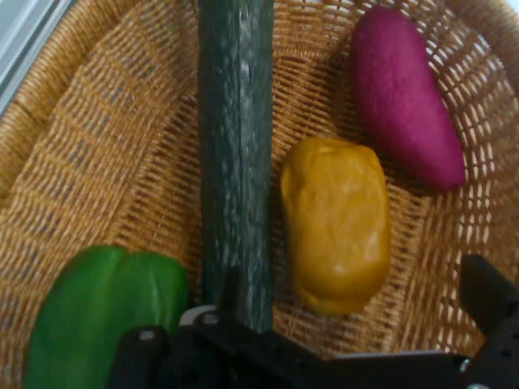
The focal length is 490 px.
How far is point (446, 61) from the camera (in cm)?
28.4
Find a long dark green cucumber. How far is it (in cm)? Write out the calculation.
Location: (234, 145)
Opposite edges: (202, 165), (271, 165)
Size in pixels = 271 - 202 = 69 px
True size ≈ 3.4 cm
Depth = focal length · true size / size in pixels = 490 · 3.4 / 69 = 24.1 cm
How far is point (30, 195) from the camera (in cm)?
26.0
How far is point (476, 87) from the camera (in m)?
0.273
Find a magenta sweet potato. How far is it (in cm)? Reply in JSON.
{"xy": [405, 96], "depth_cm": 26.4}
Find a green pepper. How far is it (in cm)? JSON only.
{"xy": [96, 309], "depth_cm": 21.3}
